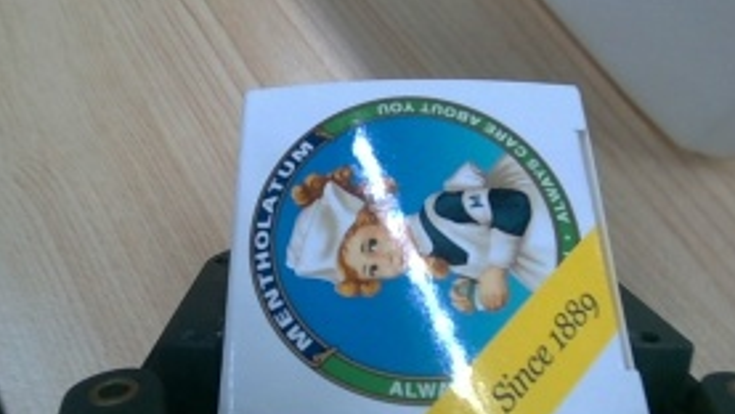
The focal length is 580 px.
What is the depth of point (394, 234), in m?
0.066
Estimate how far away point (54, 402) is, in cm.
13.2
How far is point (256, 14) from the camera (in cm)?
16.6
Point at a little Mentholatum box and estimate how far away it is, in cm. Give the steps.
Location: (425, 327)
Opposite edges: (232, 266), (608, 266)
Apparent size = 608 - 232 = 376 px
Actual size ≈ 4.3 cm
Depth = focal length × actual size / apparent size = 580 × 4.3 / 376 = 6.6 cm
